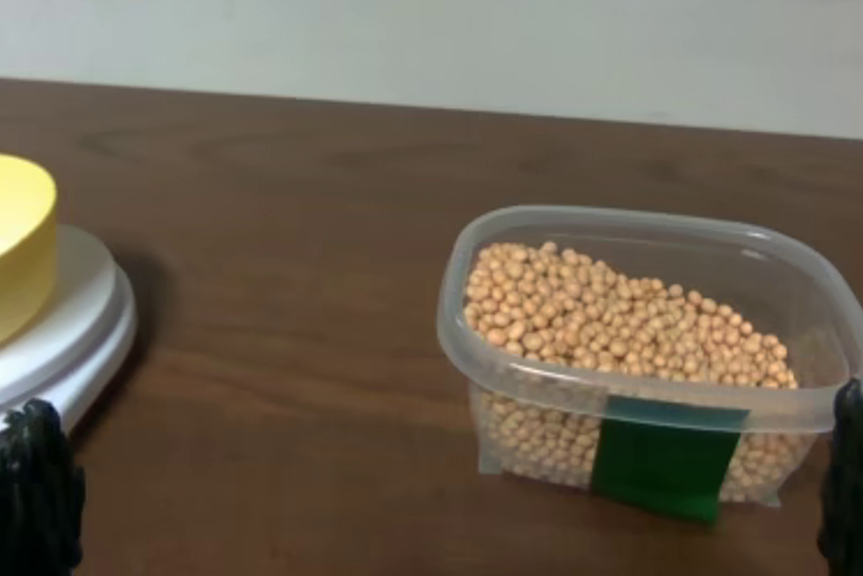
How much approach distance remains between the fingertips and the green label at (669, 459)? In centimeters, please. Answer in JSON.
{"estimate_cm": 13.2}
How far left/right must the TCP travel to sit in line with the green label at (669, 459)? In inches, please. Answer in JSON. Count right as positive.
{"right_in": 3.2}
